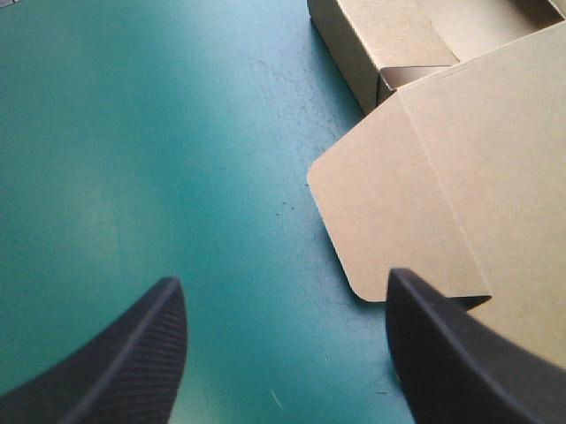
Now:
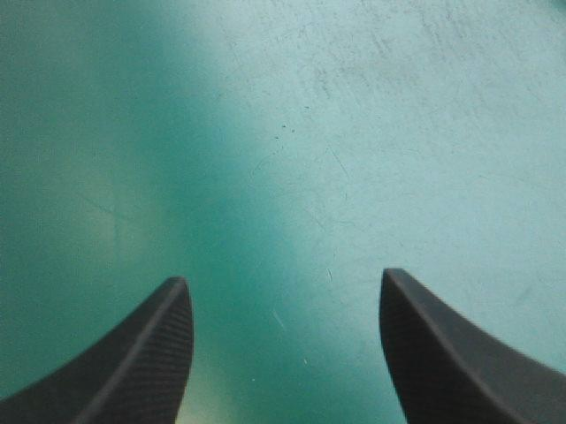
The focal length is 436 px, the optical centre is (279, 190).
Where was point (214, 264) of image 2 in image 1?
[216, 340]
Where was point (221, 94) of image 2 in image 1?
[225, 168]
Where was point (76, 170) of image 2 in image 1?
[85, 238]
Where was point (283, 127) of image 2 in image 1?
[283, 204]
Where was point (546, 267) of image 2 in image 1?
hidden
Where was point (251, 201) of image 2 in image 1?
[252, 278]
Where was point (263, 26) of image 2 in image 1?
[266, 101]
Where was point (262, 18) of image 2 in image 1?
[264, 92]
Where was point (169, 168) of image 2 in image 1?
[174, 240]
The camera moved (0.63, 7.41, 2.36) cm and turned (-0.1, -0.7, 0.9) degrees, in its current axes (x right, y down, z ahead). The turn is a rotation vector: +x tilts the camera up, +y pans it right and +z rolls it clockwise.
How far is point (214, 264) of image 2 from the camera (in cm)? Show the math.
Same point in image 1: (216, 340)
Lens distortion: small
Corrected for the turn = (216, 340) rotated by (0.1, 0.7, -0.9) degrees = (224, 340)
Disparity in y = 340 - 264 = 76 px
Pixels from centre = 340 - 190 = 150 px
Depth = (focal length * move down - pixels from centre * move ahead) / disparity = (436 * 7.41 - 150 * 2.36) / 76 = (3230.76 - 354) / 76 = 2876.76 / 76 = 37.9 cm
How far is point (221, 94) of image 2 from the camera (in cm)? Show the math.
Same point in image 1: (225, 168)
Lens distortion: small
Corrected for the turn = (225, 168) rotated by (0.1, 0.7, -0.9) degrees = (230, 168)
Disparity in y = 168 - 94 = 74 px
Pixels from centre = 168 - 190 = -22 px
Depth = (focal length * move down - pixels from centre * move ahead) / disparity = (436 * 7.41 - (-22) * 2.36) / 74 = (3230.76 - (-51.92)) / 74 = 3282.68 / 74 = 44.4 cm
